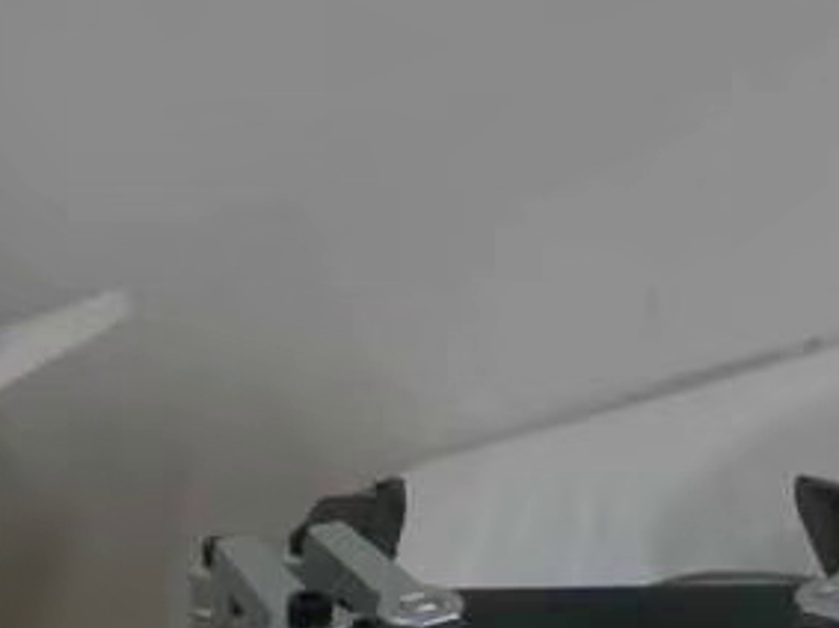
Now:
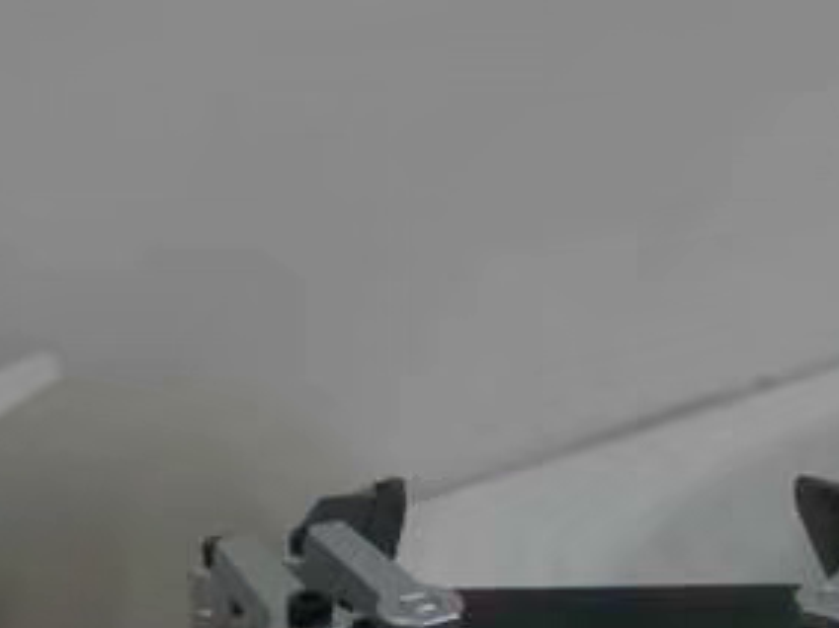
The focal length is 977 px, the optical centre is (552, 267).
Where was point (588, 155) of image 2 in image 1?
[648, 112]
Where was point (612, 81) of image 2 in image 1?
[674, 39]
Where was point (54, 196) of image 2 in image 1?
[128, 140]
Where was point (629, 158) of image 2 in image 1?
[689, 116]
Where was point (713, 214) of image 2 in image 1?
[769, 174]
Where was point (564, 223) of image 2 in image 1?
[622, 179]
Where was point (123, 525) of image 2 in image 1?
[185, 460]
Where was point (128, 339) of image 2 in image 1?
[195, 280]
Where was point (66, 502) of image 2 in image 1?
[132, 436]
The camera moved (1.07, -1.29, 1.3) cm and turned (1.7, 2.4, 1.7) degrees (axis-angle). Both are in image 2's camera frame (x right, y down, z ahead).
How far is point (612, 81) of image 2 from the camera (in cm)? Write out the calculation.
Same point in image 1: (674, 39)
Lens distortion: small
Corrected for the turn = (674, 39) rotated by (-1.7, -2.4, -1.7) degrees = (626, 67)
Disparity in x = 626 − 612 = 14 px
Pixels from centre = 626 − 552 = 74 px
Depth = (focal length × move right − pixels from centre × move ahead) / disparity = (977 × 1.07 − 74 × 1.3) / 14 = (1045.39 − 96.2) / 14 = 949.19 / 14 = 67.8 cm
